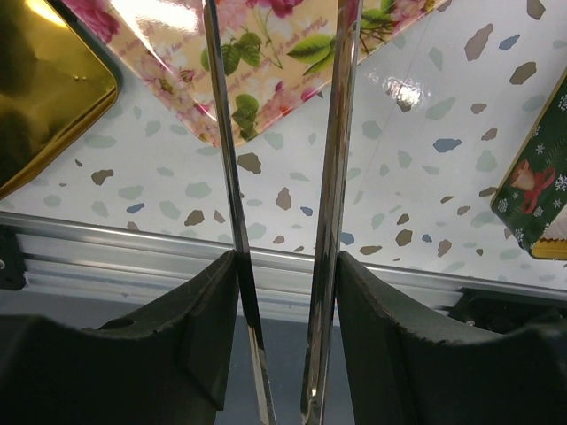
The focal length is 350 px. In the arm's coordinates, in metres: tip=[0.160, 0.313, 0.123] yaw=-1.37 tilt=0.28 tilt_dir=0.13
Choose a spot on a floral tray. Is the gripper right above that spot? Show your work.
Floral tray: pixel (278, 42)
Going straight down, the gripper lands at: (285, 149)
Offset right in the image ≈ -0.003 m
Offset up in the image ≈ 0.070 m
Image right, in the arm's axes = (cos(yaw), sin(yaw)) = (cos(-1.37), sin(-1.37)) = (0.199, -0.980)
Image up, in the arm's axes = (-sin(yaw), cos(yaw)) = (0.980, 0.199)
Move = offset right × image right + offset up × image up = -0.003 × (0.199, -0.980) + 0.070 × (0.980, 0.199) = (0.068, 0.017) m
New position = tip + move = (0.160, 0.313) + (0.068, 0.017) = (0.228, 0.330) m
Length of the move = √(0.068² + 0.017²) = 0.070 m
Lined up (within 0.02 m)? 0.070 ≥ 0.02, so no
